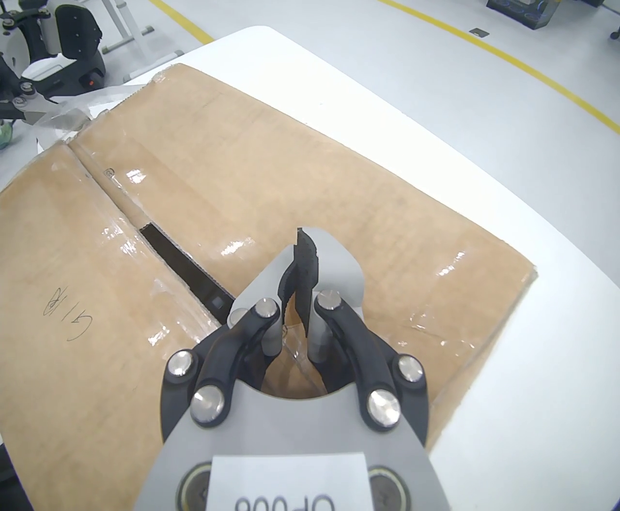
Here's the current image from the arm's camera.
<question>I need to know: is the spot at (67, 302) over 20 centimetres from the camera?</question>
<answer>no</answer>
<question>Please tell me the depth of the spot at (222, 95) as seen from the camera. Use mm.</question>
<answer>about 180 millimetres</answer>
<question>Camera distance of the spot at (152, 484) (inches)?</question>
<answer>about 1.7 inches</answer>
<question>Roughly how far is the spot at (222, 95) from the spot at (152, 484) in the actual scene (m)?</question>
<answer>about 0.221 metres</answer>
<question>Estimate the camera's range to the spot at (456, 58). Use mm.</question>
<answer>about 1428 millimetres</answer>
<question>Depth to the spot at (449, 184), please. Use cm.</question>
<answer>about 31.4 centimetres</answer>
